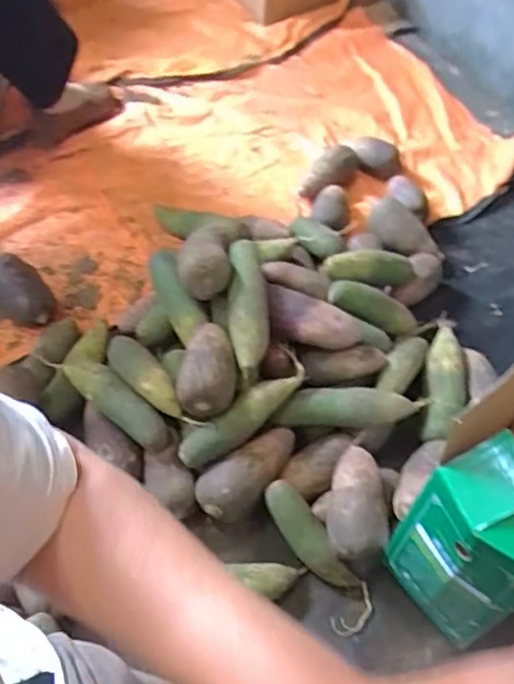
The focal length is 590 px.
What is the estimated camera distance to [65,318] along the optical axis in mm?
989

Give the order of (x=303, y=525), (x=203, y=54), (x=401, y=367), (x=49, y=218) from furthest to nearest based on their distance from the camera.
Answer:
(x=203, y=54) > (x=49, y=218) > (x=401, y=367) > (x=303, y=525)

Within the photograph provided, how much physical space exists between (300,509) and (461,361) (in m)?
0.360

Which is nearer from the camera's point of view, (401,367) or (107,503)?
(107,503)

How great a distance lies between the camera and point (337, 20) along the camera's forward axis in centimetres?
157.2

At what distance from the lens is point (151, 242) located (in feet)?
3.666

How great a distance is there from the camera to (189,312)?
870mm

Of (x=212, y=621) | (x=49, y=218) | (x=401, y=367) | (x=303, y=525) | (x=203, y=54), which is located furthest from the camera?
(x=203, y=54)

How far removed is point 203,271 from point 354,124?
0.721m

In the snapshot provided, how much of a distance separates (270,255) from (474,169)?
0.559 meters

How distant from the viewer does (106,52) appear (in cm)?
137.9

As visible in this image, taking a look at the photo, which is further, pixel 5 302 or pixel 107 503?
pixel 5 302

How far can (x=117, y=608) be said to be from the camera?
261 mm

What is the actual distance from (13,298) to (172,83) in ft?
2.312

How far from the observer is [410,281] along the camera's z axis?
100.8cm

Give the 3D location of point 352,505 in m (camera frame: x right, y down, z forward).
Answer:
(0.117, 0.208, 0.706)

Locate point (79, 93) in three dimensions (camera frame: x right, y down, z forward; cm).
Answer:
(-37.0, -49.3, 128.1)

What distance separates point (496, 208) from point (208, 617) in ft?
3.780

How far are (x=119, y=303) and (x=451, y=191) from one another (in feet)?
2.323

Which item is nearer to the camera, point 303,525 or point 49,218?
point 303,525

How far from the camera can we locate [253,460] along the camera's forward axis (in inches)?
30.09

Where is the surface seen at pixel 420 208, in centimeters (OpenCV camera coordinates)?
(29.9, -23.3, 114.9)

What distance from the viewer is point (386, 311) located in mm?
961
